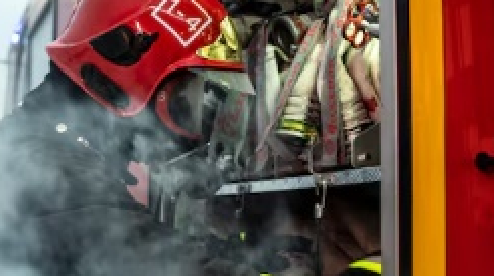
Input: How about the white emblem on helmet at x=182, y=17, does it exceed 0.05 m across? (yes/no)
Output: Yes.
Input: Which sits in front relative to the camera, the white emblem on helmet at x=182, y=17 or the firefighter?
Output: The firefighter is nearer the lens.
